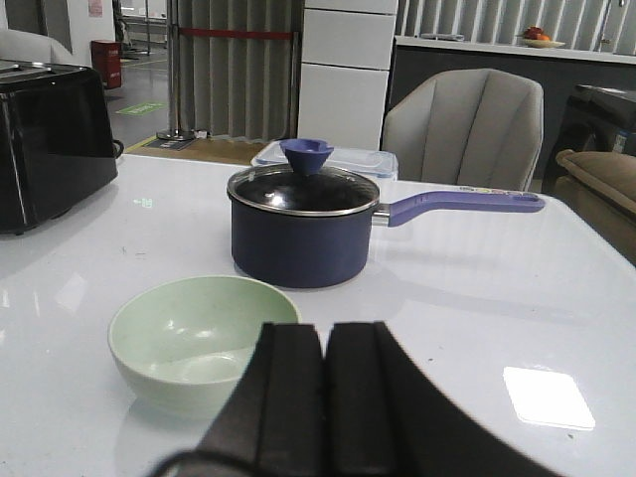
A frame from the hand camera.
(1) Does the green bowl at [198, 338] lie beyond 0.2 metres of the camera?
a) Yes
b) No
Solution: a
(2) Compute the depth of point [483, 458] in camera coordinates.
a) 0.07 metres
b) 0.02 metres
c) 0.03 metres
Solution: a
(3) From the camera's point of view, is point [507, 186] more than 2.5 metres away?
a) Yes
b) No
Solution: b
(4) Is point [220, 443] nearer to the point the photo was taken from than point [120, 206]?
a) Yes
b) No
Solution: a
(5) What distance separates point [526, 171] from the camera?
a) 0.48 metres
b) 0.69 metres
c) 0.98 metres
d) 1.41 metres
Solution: d
